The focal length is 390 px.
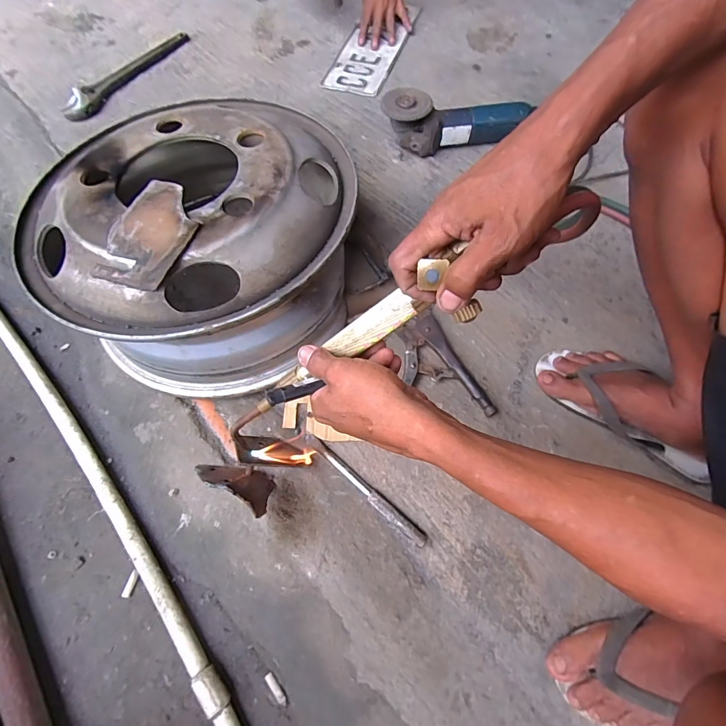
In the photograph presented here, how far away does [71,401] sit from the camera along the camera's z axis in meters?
0.60

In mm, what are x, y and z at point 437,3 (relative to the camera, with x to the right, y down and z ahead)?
(203, -985, 1076)

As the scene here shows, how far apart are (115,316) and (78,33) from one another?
1.19m

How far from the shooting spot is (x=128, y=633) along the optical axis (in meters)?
0.46

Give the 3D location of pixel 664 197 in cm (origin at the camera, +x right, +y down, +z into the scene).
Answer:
(24.9, -13.6, 32.4)

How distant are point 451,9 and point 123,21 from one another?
0.92 metres

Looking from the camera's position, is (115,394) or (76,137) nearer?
(115,394)

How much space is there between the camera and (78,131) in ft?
2.94

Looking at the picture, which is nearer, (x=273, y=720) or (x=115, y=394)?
(x=273, y=720)

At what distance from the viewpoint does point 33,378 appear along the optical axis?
1.967ft

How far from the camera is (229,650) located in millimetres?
453

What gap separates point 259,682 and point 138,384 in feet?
1.36

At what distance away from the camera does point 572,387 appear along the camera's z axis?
0.54 meters

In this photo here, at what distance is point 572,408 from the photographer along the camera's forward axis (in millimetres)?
552

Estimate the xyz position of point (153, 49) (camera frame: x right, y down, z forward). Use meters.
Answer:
(-0.534, -0.799, 1.004)

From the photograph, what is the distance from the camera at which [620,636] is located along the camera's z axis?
40.7 centimetres

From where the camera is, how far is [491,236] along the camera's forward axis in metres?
0.25

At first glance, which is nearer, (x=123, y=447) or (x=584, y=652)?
(x=584, y=652)

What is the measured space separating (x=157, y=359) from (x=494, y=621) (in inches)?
20.69

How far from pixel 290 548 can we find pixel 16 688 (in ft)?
1.02

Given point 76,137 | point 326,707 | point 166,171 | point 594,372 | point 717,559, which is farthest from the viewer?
point 76,137

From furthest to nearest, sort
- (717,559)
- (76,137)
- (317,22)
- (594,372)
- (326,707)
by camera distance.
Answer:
(317,22) → (76,137) → (594,372) → (326,707) → (717,559)

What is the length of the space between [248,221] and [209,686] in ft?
1.67
